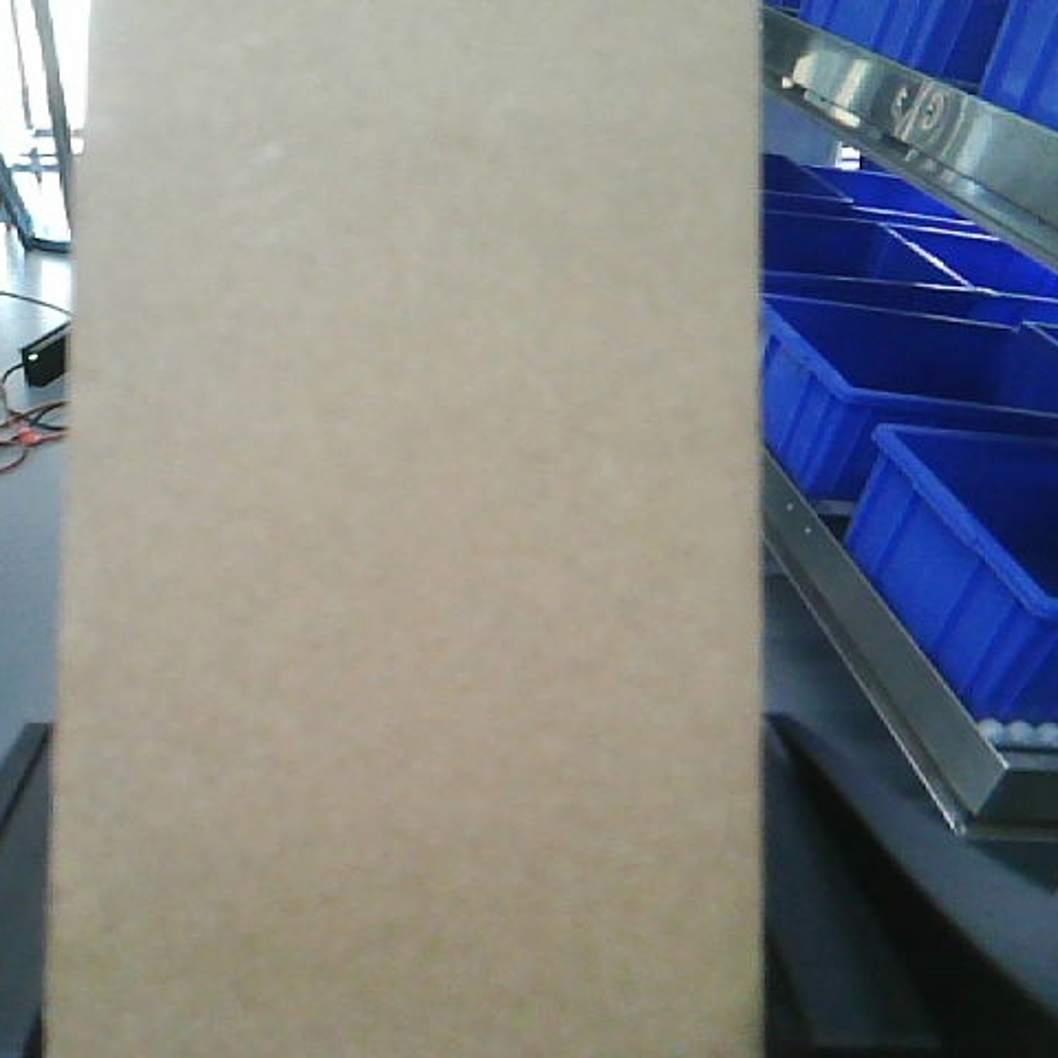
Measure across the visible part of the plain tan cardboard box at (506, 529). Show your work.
True span ≈ 5.0 cm
Endpoints: (65, 529), (759, 529)
Apparent span = 759 - 65 = 694 px
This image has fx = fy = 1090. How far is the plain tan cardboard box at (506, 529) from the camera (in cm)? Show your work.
Distance from the camera = focal length × true span / apparent span = 1090 × 5.0 / 694 = 7.9 cm
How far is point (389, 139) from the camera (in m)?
0.08
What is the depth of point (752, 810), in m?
0.08
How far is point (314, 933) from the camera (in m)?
0.08
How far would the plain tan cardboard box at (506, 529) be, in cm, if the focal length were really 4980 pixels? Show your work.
Distance from the camera = focal length × true span / apparent span = 4980 × 5.0 / 694 = 35.9 cm
